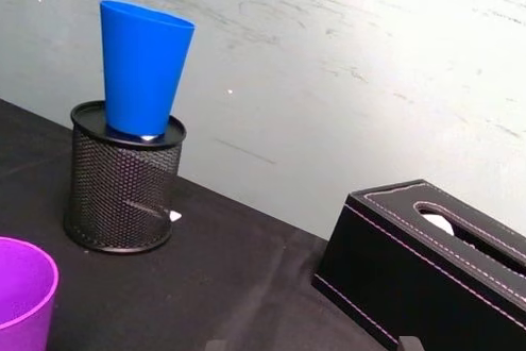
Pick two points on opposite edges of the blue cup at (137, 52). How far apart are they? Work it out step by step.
Real size ≈ 9.5 cm
Opposite edges: (116, 130), (149, 8)
Apparent size = √((149 − 116)² + (130 − 8)²) = 126 px
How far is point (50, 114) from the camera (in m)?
0.874
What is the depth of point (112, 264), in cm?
32.5
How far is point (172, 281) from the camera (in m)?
0.328
